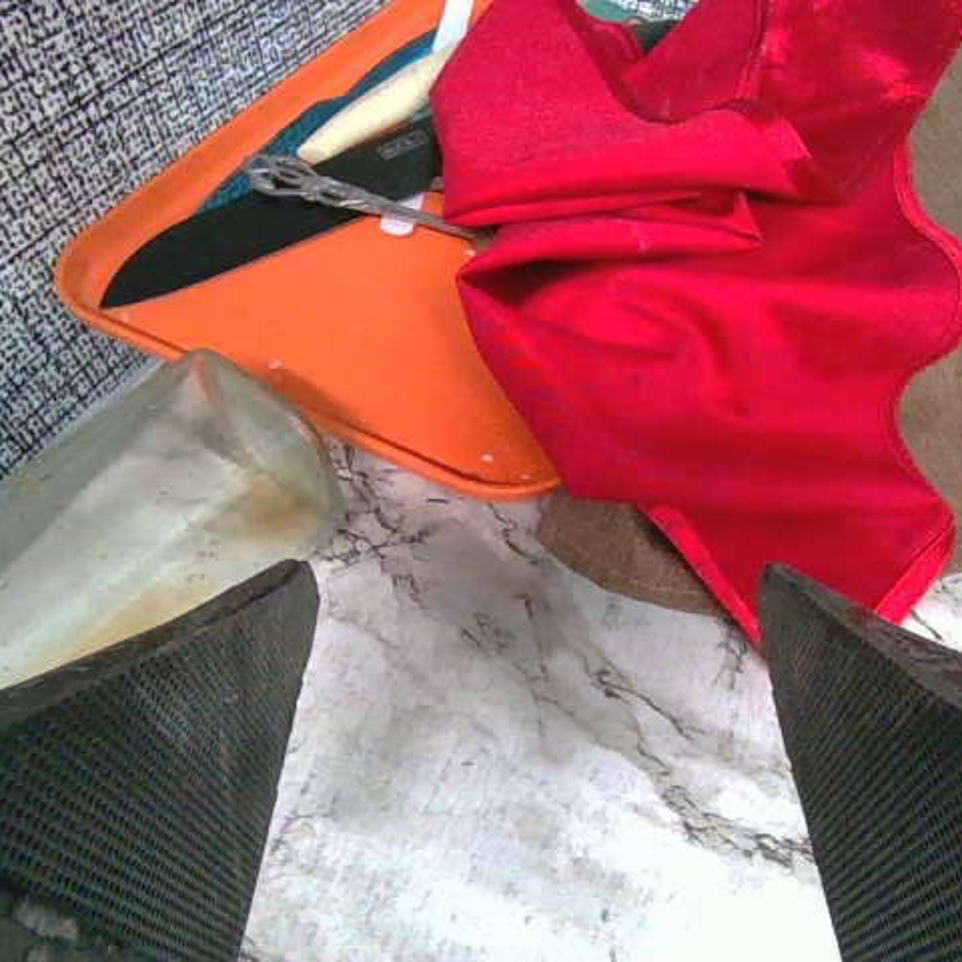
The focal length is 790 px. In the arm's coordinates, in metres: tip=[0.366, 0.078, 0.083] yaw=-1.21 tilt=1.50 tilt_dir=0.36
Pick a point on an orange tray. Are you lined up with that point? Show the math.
Orange tray: at (347, 319)
Where the gripper would land if it went straight down: (501, 719)
Error right in the picture ≈ -0.061 m
Error up in the picture ≈ 0.147 m
Picture right, in the arm's axes = (cos(yaw), sin(yaw)) = (cos(-1.21), sin(-1.21)) = (0.353, -0.936)
Picture up, in the arm's axes = (-sin(yaw), cos(yaw)) = (0.936, 0.353)
Move = error right × picture right + error up × picture up = -0.061 × (0.353, -0.936) + 0.147 × (0.936, 0.353) = (0.116, 0.109) m
New position = tip + move = (0.366, 0.078) + (0.116, 0.109) = (0.482, 0.187) m
Distance to move = √(0.116² + 0.109²) = 0.159 m
Lined up (within 0.02 m)? 0.159 ≥ 0.02, so no
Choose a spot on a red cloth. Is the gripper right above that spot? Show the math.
Red cloth: at (716, 285)
Where the gripper would land if it went straight down: (501, 719)
Error right in the picture ≈ 0.060 m
Error up in the picture ≈ 0.112 m
Picture right, in the arm's axes = (cos(yaw), sin(yaw)) = (cos(-1.21), sin(-1.21)) = (0.353, -0.936)
Picture up, in the arm's axes = (-sin(yaw), cos(yaw)) = (0.936, 0.353)
Move = error right × picture right + error up × picture up = 0.060 × (0.353, -0.936) + 0.112 × (0.936, 0.353) = (0.126, -0.017) m
New position = tip + move = (0.366, 0.078) + (0.126, -0.017) = (0.492, 0.061) m
Distance to move = √(0.126² + (-0.017)²) = 0.127 m
Lined up (within 0.02 m)? 0.127 ≥ 0.02, so no
